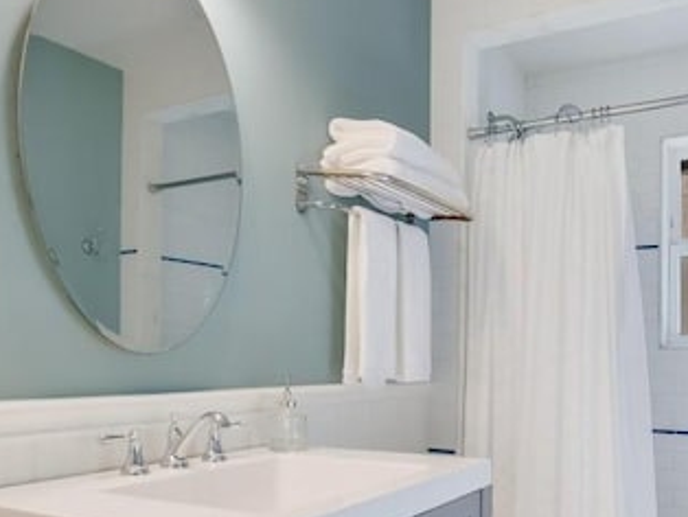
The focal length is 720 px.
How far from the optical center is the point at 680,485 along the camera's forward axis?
2.82m

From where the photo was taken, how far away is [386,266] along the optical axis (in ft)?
6.60

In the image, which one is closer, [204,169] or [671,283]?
[204,169]

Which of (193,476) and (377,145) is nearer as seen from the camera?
(193,476)

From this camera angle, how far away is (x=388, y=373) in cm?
200

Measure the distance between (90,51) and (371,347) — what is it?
37.6 inches

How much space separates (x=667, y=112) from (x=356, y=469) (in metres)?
2.35

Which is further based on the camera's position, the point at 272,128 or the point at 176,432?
the point at 272,128

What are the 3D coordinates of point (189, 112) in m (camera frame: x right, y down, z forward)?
(-0.32, -0.30, 1.61)

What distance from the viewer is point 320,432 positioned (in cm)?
184

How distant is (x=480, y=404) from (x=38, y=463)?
1430 mm

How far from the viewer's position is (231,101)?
1720 mm

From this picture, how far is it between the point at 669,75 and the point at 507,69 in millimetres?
682

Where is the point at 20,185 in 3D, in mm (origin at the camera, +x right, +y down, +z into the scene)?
(-535, -115, 1270)

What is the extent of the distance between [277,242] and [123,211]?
1.54 feet

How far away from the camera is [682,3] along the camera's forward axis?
2.21 m

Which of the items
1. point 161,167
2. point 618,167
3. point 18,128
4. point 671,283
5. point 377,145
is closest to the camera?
point 18,128

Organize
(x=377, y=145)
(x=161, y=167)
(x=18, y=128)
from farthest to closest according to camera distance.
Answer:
(x=377, y=145), (x=161, y=167), (x=18, y=128)

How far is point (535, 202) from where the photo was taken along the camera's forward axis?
7.41 feet

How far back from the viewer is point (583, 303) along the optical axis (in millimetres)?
2114

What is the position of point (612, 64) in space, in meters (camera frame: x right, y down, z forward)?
(1.18, -0.83, 3.19)

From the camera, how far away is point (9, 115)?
127 cm

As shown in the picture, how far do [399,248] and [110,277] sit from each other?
926 millimetres
